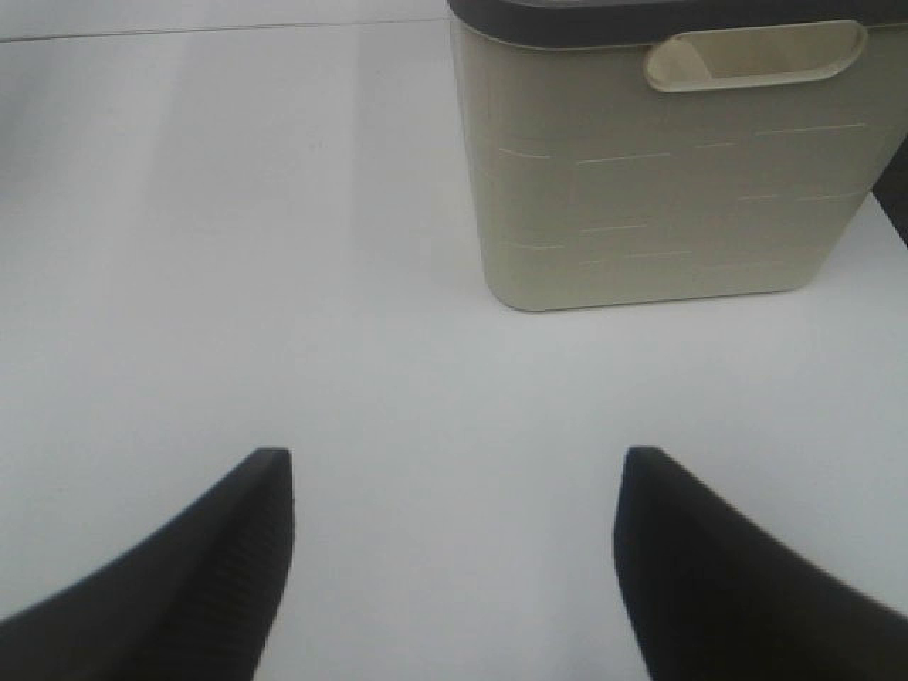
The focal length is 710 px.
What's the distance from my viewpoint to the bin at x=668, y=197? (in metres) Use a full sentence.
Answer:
From where the picture was taken, the bin at x=668, y=197 is about 0.360 metres away.
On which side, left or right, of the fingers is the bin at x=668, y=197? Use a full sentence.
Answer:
To line up with the bin at x=668, y=197, the gripper must shift right.
